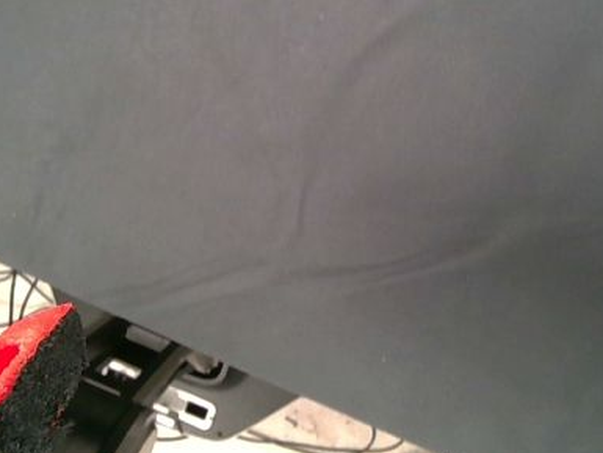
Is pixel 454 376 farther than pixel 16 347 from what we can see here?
Yes

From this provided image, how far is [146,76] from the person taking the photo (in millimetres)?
255

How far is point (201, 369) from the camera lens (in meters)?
0.965

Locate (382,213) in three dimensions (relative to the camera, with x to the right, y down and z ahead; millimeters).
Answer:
(35, -6, 260)

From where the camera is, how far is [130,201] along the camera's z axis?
27.9 centimetres

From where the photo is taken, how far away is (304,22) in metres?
0.236

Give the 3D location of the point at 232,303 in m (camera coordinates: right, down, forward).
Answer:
(-0.032, 0.036, 0.290)

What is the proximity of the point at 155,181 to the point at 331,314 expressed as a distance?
3.95 inches

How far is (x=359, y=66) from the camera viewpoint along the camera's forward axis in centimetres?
23.8

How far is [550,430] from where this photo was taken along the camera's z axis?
0.283 m

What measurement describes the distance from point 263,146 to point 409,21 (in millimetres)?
79

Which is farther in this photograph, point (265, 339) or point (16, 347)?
point (265, 339)

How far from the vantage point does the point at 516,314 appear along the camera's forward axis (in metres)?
0.266

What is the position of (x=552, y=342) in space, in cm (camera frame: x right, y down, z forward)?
(11.1, 5.1, 26.7)

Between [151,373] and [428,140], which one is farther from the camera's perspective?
[151,373]

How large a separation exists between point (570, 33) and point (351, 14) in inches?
3.28

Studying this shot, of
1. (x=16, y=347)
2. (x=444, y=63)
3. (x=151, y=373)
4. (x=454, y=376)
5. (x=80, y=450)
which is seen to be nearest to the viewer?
(x=16, y=347)

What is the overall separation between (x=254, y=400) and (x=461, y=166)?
85.8 cm

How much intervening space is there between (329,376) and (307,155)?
0.110m

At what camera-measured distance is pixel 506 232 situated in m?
0.253

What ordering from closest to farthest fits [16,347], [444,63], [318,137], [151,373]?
[16,347], [444,63], [318,137], [151,373]

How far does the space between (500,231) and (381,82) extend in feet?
0.264

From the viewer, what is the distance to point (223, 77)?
25.0 cm
